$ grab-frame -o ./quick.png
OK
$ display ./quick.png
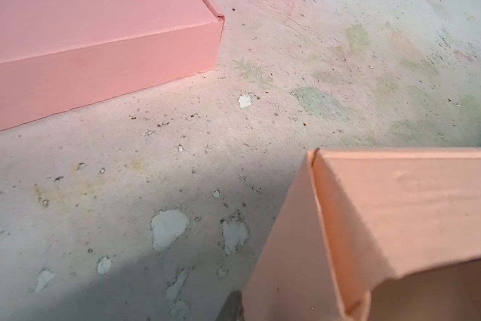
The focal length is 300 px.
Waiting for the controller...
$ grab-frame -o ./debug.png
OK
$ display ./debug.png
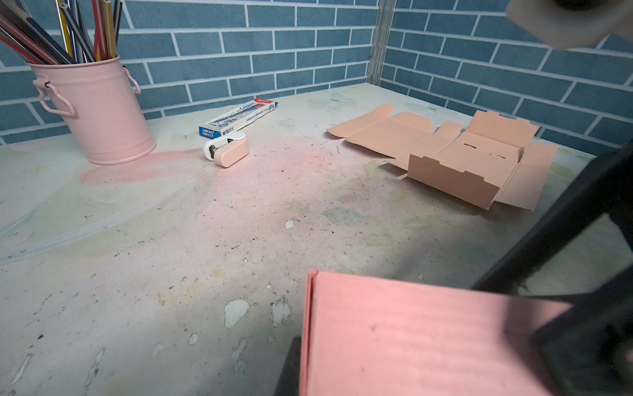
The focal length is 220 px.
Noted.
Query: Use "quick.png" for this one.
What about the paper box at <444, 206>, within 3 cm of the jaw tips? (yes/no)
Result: No
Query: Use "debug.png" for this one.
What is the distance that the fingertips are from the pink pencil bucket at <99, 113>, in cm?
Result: 37.9 cm
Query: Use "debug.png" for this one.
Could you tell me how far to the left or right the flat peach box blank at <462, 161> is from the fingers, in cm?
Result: Right by 25.9 cm
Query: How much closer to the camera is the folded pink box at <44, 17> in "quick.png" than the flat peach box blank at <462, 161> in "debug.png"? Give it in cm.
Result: 20.2 cm
